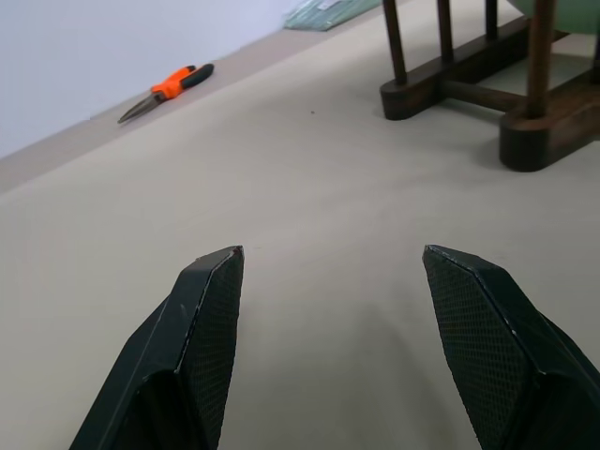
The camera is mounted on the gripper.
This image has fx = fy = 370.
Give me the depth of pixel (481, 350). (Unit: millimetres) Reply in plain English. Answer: The camera sees pixel (481, 350) at a depth of 72 millimetres.
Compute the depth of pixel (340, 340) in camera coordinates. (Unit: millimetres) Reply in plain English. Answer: The depth of pixel (340, 340) is 114 millimetres.
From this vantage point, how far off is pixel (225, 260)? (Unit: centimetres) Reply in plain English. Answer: Along the camera's viewing axis, pixel (225, 260) is 8.7 centimetres out.
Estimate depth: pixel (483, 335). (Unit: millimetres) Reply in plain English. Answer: In camera coordinates, pixel (483, 335) has a depth of 71 millimetres.
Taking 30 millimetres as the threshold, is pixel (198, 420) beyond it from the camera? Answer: Yes
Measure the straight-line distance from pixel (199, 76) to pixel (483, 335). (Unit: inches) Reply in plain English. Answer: Pixel (199, 76) and pixel (483, 335) sit about 19.7 inches from each other.
